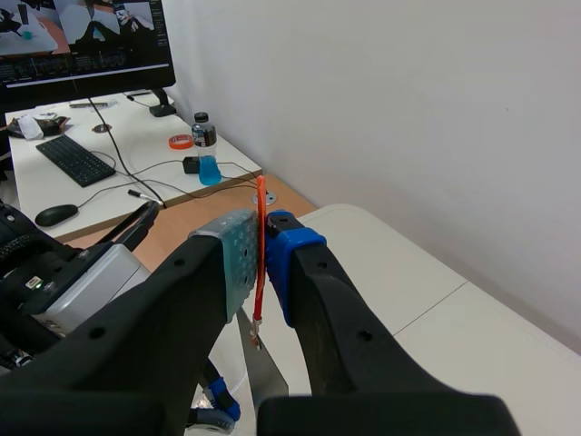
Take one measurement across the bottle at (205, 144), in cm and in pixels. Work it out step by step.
True span ≈ 22.7 cm
Edges: (201, 113), (212, 185)
Span in the image = √((212 - 201)² + (185 - 113)²) = 73 px
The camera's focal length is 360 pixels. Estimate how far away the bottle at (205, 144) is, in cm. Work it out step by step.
Distance = focal length · true span / span in the image = 360 · 22.7 / 73 = 111.9 cm
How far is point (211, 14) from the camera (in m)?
1.149
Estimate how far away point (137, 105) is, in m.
1.672
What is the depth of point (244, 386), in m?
0.405
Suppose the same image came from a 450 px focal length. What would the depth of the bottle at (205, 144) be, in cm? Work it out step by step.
Distance = focal length · true span / span in the image = 450 · 22.7 / 73 = 139.9 cm
